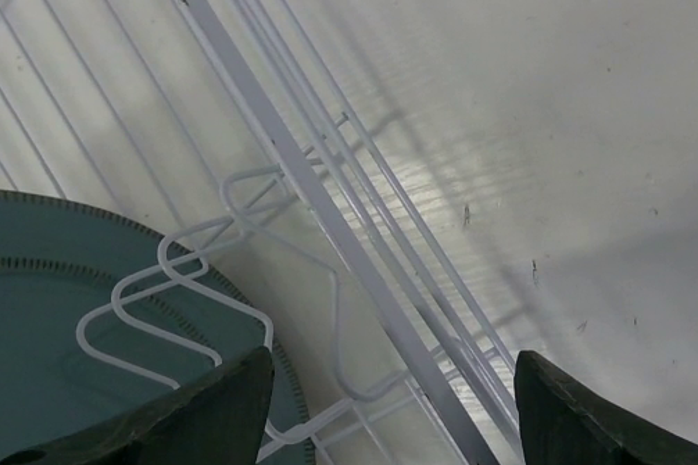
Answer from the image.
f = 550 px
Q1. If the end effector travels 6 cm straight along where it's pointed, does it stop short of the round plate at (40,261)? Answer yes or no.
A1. Yes.

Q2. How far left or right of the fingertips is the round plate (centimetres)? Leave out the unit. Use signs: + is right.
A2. -15.5

